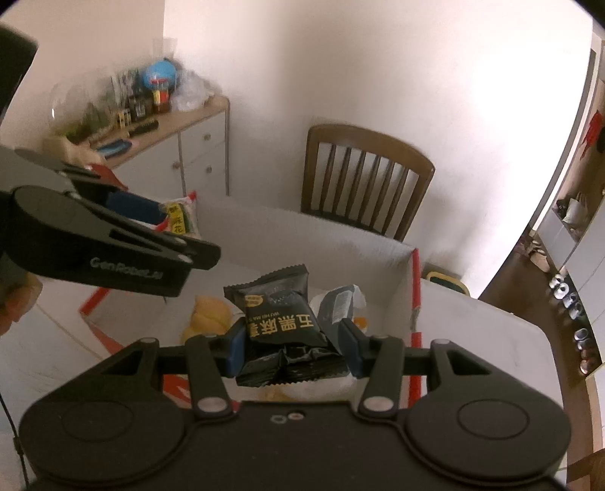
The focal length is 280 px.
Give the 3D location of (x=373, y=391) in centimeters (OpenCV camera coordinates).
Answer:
(1.9, 3.3, 6.2)

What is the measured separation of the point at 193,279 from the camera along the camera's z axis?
361mm

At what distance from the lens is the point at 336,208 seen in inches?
42.27

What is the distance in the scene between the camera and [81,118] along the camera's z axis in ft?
1.874

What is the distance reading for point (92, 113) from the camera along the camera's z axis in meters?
0.597

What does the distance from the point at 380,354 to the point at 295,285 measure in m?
0.072

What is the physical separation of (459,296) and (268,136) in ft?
2.919

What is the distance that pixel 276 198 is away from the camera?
1176mm

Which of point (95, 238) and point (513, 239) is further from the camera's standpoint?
point (513, 239)

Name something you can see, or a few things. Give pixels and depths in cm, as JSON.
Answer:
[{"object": "red box", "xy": [414, 295], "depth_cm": 24.7}, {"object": "grey-green pouch", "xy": [338, 302], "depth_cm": 24.8}, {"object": "yellow snack", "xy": [180, 219], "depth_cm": 18.9}, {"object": "black snack packet", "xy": [281, 321], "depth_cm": 12.8}, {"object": "sideboard", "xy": [181, 132], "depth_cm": 74.9}]

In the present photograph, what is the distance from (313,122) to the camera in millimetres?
920

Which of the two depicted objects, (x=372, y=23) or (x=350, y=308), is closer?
(x=350, y=308)

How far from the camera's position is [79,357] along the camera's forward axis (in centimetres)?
24.8

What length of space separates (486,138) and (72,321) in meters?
1.162

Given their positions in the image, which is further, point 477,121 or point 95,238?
point 477,121

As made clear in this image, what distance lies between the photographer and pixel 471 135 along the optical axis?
753mm

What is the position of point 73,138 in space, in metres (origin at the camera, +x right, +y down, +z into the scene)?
(-0.632, -0.344, 0.552)

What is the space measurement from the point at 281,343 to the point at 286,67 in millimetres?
980
